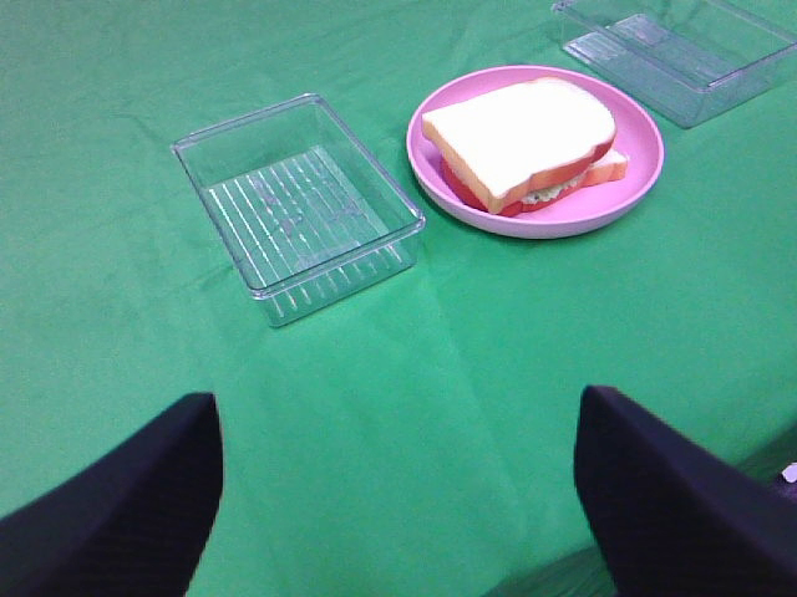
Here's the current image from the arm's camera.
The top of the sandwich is 51 millimetres above the table.
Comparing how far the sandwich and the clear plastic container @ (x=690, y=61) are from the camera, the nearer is the sandwich.
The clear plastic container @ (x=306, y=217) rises 48 millimetres from the table.
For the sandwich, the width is 144 millimetres.
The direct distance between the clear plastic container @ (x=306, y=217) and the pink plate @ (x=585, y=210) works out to 226 millimetres.
